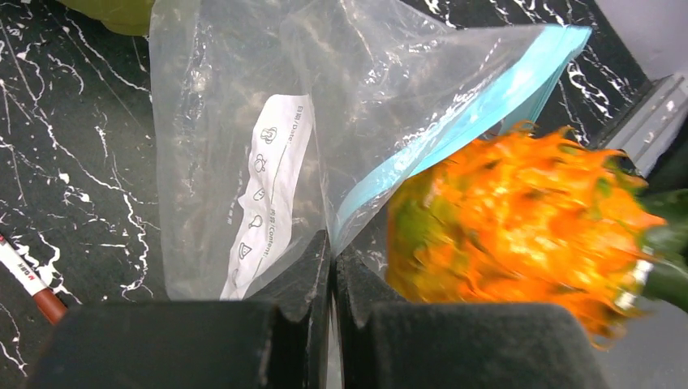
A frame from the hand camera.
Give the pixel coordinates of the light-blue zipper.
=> (479, 113)
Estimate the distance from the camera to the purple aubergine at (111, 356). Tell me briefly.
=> I can't spot any purple aubergine.
